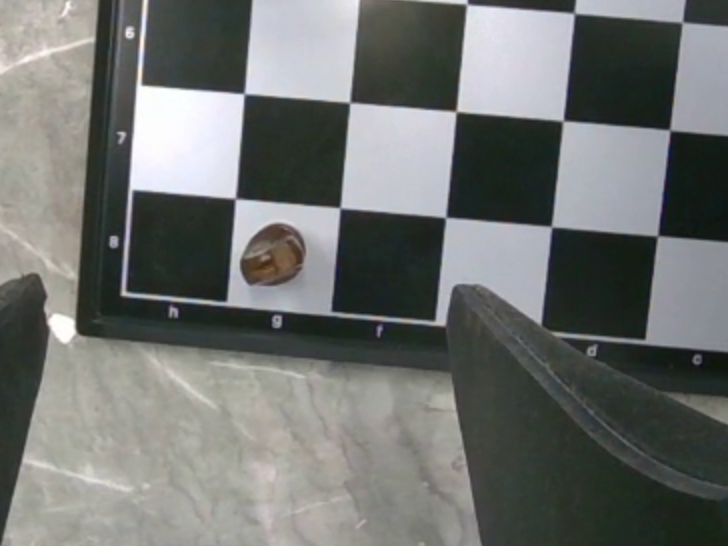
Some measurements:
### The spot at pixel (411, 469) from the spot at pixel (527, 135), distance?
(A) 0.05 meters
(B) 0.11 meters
B

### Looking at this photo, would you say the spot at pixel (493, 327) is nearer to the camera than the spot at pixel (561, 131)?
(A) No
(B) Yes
B

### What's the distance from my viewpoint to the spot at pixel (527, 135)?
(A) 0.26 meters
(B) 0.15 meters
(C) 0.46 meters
A

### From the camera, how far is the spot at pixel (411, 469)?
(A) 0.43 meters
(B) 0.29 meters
B

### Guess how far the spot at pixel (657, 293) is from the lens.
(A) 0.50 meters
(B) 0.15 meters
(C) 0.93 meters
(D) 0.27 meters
D

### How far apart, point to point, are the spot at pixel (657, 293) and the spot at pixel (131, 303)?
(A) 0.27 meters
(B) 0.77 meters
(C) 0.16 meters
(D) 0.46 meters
C

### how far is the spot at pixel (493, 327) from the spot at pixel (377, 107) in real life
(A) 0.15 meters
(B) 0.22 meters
A

